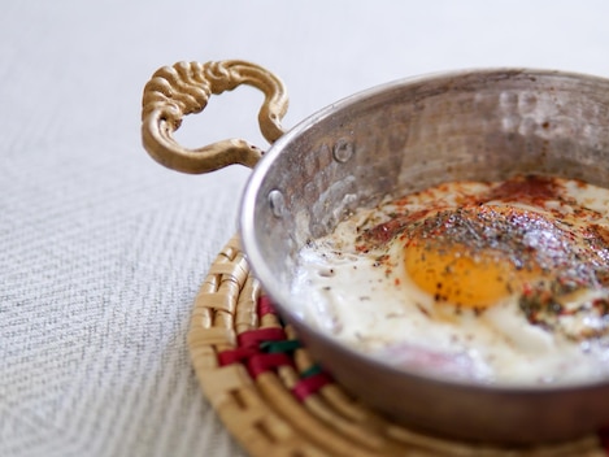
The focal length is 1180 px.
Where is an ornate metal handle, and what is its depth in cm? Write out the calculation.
Pixel: (194, 99)
Edges: (142, 125), (287, 96)
Span in pixels = sqrt((287 - 142)**2 + (125 - 96)**2) = 148 px
Real span ~ 4.5 cm
Depth = focal length * real span / span in pixels = 1180 * 4.5 / 148 = 35.9 cm
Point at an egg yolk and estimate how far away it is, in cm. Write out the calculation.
Pixel: (473, 253)
Edges: (405, 266), (548, 234)
Span in pixels = sqrt((548 - 405)**2 + (266 - 234)**2) = 147 px
Real span ~ 4.3 cm
Depth = focal length * real span / span in pixels = 1180 * 4.3 / 147 = 34.5 cm
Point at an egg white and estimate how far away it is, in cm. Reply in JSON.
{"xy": [487, 333], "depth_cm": 32.7}
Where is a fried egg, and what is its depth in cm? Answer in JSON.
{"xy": [508, 282], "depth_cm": 33.5}
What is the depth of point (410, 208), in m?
0.40
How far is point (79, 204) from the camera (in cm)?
43.4
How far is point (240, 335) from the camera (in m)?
0.34
